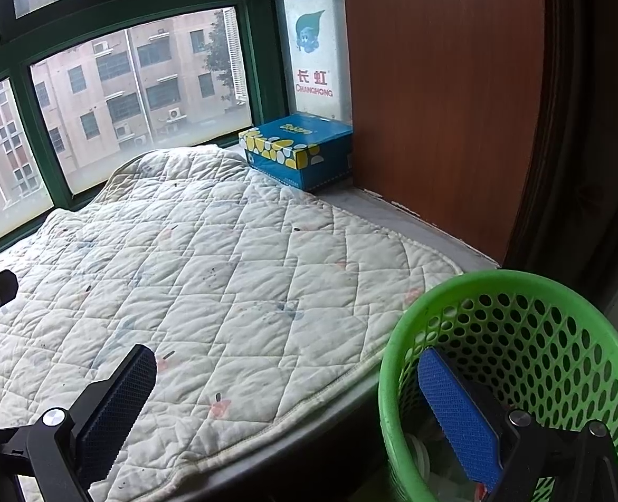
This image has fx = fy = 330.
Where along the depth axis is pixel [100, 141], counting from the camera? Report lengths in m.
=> 0.661 m
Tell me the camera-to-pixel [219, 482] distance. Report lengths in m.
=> 0.209 m
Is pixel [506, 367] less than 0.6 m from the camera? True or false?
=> true
